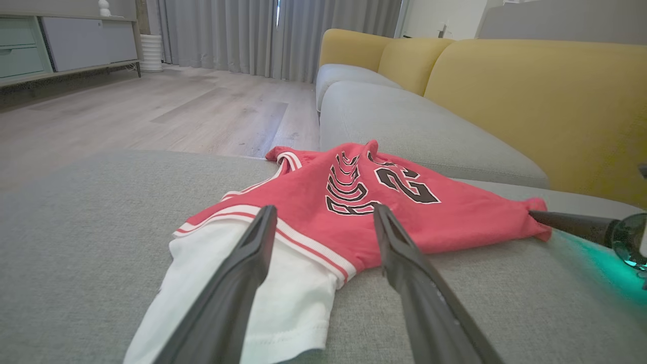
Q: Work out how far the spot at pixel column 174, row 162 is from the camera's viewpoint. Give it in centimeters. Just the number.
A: 32.8
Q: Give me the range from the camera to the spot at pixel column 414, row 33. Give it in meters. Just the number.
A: 2.478
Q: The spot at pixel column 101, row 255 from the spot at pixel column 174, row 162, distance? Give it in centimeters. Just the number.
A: 17.3
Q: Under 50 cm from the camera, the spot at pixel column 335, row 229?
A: Yes.
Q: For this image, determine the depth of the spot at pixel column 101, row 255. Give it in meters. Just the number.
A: 0.183
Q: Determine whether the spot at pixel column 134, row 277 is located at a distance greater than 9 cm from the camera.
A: Yes.
